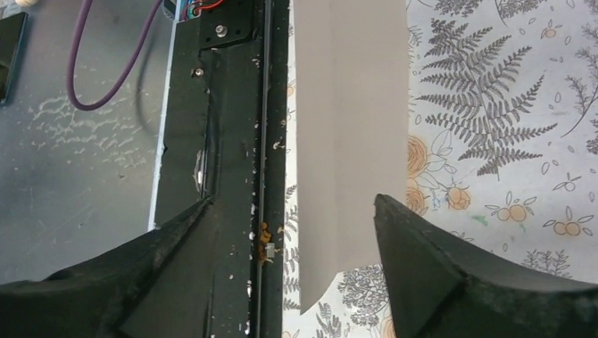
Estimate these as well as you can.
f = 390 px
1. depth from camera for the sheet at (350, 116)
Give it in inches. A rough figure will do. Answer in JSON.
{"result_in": 8}
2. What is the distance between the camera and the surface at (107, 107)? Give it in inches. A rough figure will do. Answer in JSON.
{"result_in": 19}
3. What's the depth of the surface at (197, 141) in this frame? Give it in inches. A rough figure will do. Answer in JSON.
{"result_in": 17}
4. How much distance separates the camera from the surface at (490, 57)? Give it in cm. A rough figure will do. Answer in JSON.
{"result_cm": 33}
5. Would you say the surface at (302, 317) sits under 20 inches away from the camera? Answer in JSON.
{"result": true}
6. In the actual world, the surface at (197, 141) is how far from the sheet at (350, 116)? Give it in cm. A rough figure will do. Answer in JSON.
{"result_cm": 26}
